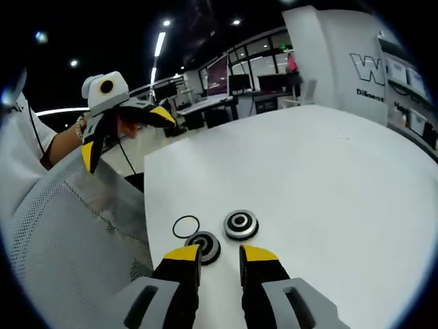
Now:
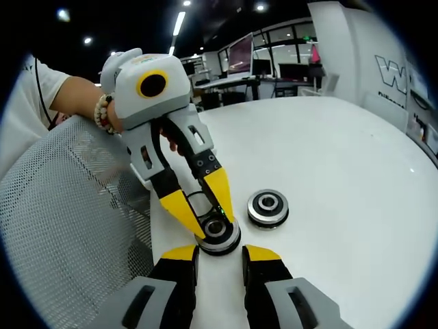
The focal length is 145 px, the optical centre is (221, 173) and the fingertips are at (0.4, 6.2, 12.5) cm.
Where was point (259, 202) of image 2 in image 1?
[232, 221]
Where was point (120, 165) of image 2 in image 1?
[111, 192]
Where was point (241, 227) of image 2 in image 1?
[221, 242]
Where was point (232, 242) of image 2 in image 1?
[213, 253]
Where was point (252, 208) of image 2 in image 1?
[227, 226]
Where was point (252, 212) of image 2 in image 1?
[228, 229]
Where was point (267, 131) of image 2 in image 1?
[243, 153]
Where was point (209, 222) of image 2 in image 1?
[193, 240]
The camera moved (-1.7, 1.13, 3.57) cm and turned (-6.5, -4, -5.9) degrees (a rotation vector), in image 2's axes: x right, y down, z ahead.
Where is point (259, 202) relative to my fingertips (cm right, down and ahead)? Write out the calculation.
Same point in image 1: (232, 221)
Lens distortion: small
Corrected for the turn = (232, 221) rotated by (6.5, 4, 5.9) degrees = (238, 205)
Shift in x = 238 - 259 = -21 px
Pixels from centre = 238 - 221 = 17 px
Depth = (focal length × move right - pixels from centre × move ahead) / shift = (145 × (-1.7) - 17 × 3.57) / (-21) = (-246.5 - 60.69) / (-21) = -307.19 / (-21) = 14.6 cm
Right of the camera ≈ 4.0 cm
Down from the camera ≈ 3.1 cm
Offset = (right, down, depth) - fingertips = (4.0, 3.1, 14.6) - (0.4, 6.2, 12.5) = (3.6, -3.1, 2.1) cm
If I closed now, would that point be between the fingertips? no
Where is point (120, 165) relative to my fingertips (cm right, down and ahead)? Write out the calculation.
Same point in image 1: (111, 192)
Lens distortion: too large to triangulate
Depth by eye ≈ 20.5 cm
Right of the camera ≈ -17.1 cm
Down from the camera ≈ -1.3 cm
Offset = (right, down, depth) - fingertips = (-17.1, -1.3, 20.5) - (0.4, 6.2, 12.5) = (-17.5, -7.5, 8.0) cm
If I closed now, would that point be between the fingertips? no
